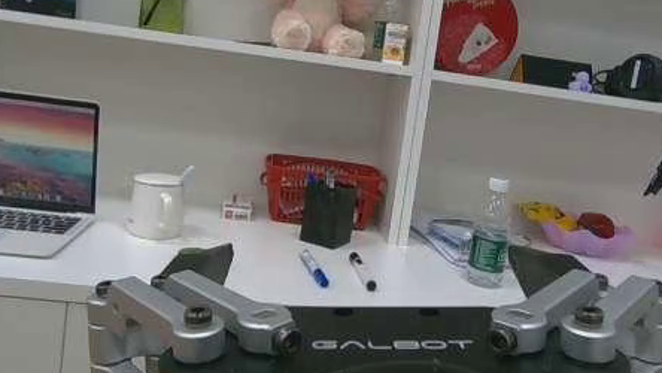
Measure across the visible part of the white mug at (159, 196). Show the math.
Real size ≈ 10.5 cm
Endpoints: (154, 238), (162, 173)
Size in pixels = √((162 − 154)² + (238 − 173)²) = 65 px
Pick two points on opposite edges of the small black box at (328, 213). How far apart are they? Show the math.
Real size ≈ 9.1 cm
Endpoints: (304, 211), (354, 216)
Size in pixels = √((354 − 304)² + (216 − 211)²) = 50 px
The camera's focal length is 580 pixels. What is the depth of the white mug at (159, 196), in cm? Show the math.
Distance = focal length × real size ÷ size in pixels = 580 × 10.5 ÷ 65 = 93.7 cm
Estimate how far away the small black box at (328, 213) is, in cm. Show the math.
Distance = focal length × real size ÷ size in pixels = 580 × 9.1 ÷ 50 = 105.6 cm
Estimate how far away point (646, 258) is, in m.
1.26
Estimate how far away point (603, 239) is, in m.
1.19
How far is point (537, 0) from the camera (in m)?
1.32
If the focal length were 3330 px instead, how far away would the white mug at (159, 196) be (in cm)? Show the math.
Distance = focal length × real size ÷ size in pixels = 3330 × 10.5 ÷ 65 = 537.9 cm
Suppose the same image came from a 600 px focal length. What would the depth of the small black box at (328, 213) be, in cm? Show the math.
Distance = focal length × real size ÷ size in pixels = 600 × 9.1 ÷ 50 = 109.2 cm
